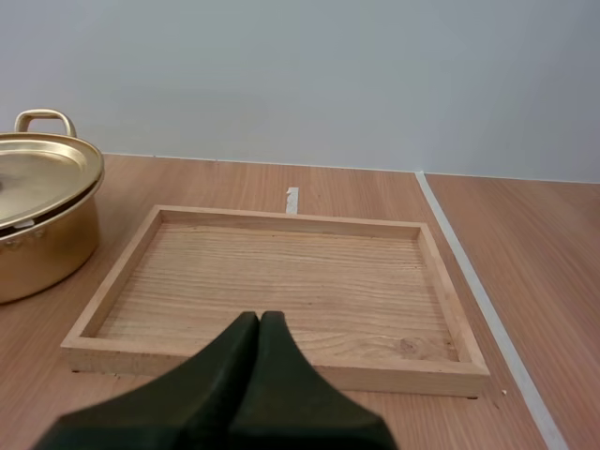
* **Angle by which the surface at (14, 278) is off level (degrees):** 77
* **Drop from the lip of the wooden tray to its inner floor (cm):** 1.6
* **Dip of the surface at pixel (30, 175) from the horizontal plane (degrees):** 9
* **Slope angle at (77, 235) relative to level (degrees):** 77
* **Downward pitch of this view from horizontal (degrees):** 36
